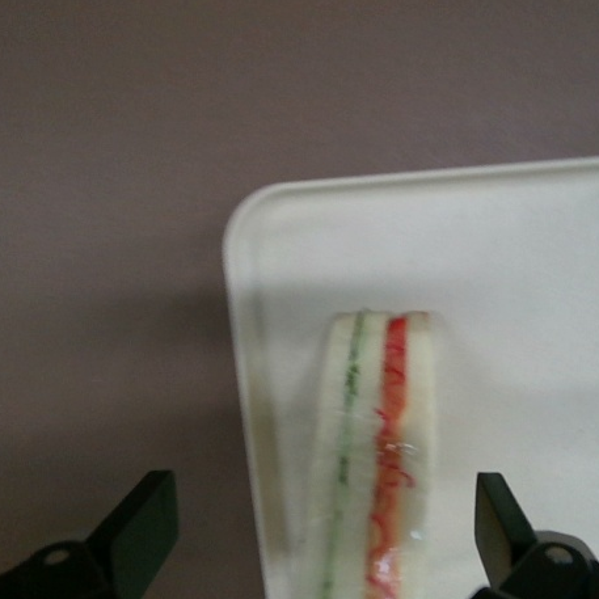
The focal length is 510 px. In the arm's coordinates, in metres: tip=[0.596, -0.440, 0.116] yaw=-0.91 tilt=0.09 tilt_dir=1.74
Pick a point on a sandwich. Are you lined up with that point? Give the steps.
Sandwich: pixel (378, 468)
Going straight down, the gripper lands at: (351, 415)
Offset right in the image ≈ 0.013 m
Offset up in the image ≈ -0.018 m
Image right, in the arm's axes = (cos(yaw), sin(yaw)) = (cos(-0.91), sin(-0.91)) = (0.614, -0.790)
Image up, in the arm's axes = (-sin(yaw), cos(yaw)) = (0.790, 0.614)
Move = offset right × image right + offset up × image up = 0.013 × (0.614, -0.790) + (-0.018) × (0.790, 0.614) = (-0.006, -0.021) m
Goal = tip + move = (0.596, -0.440) + (-0.006, -0.021) = (0.590, -0.461) m
Distance to move = √((-0.006)² + (-0.021)²) = 0.022 m
Lined up (within 0.02 m)? 0.022 ≥ 0.02, so no
